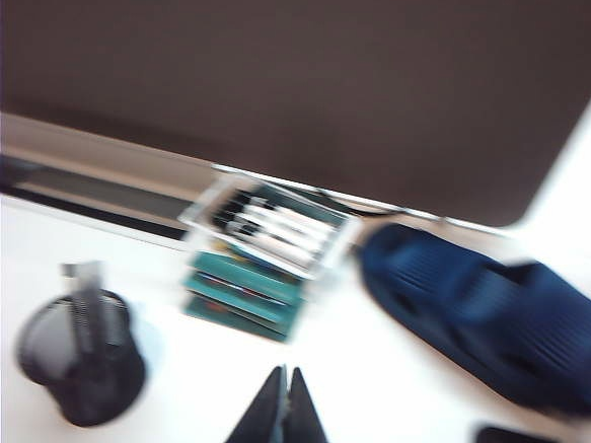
- Which way, and how far, should the hand shift sideways to be centered on the slipper seen at (514, 325)?
- Right: 17.5 cm
- Along the tool's pointing axis, how far past the tip is the slipper seen at (514, 325)?
- 24.6 cm
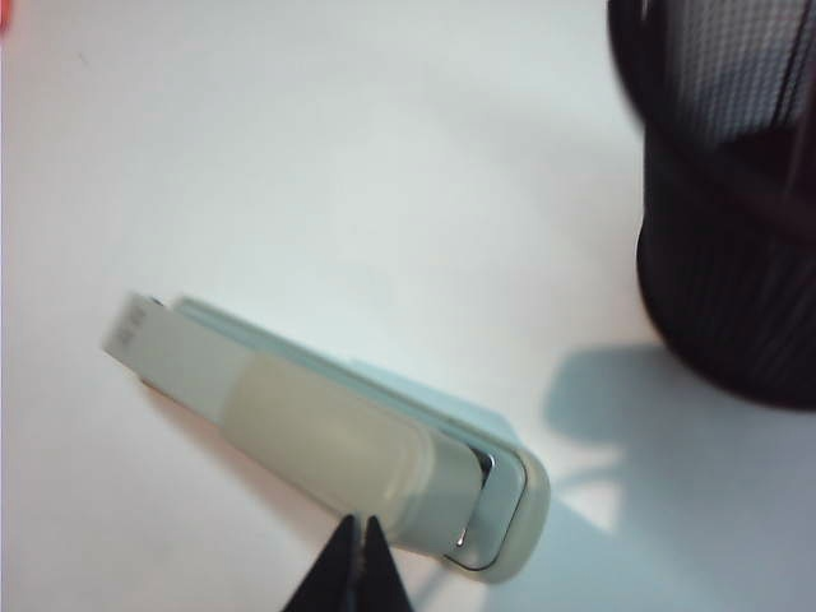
- Which way, and how far, should the hand shift sideways to be centered on the stapler seen at (454, 494)?
- Right: 1.7 cm
- Along the tool's pointing axis, how far past the tip is the stapler seen at (454, 494)?
- 2.2 cm
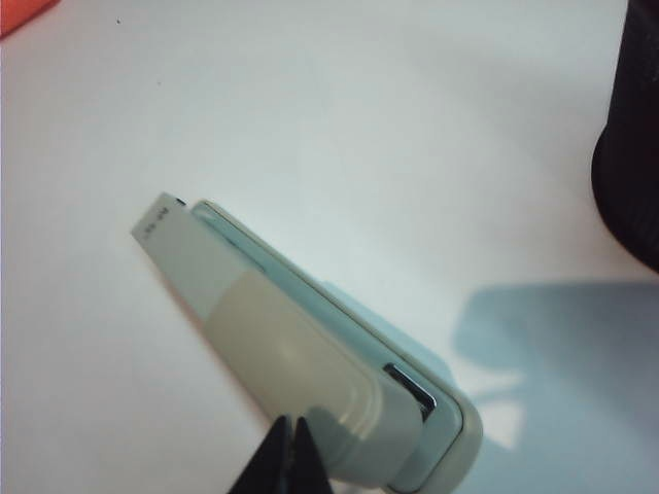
- Which way, and how far, should the hand shift sideways to be centered on the stapler seen at (392, 429)?
- Right: 2.3 cm
- Along the tool's pointing axis, how far past the tip is the stapler seen at (392, 429)?
- 1.2 cm
